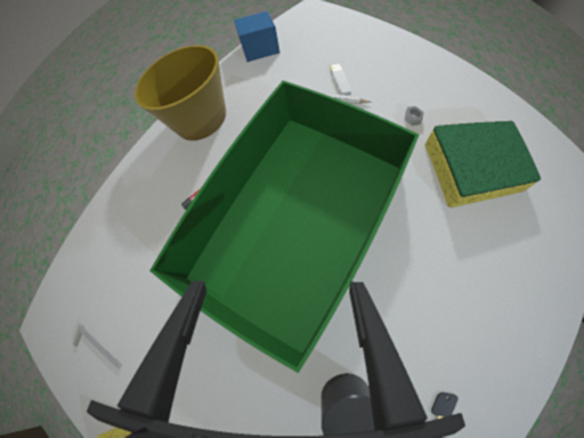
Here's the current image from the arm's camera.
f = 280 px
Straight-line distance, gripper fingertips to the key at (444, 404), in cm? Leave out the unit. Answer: 20.0
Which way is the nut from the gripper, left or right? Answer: right
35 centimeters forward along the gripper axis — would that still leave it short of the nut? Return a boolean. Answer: false
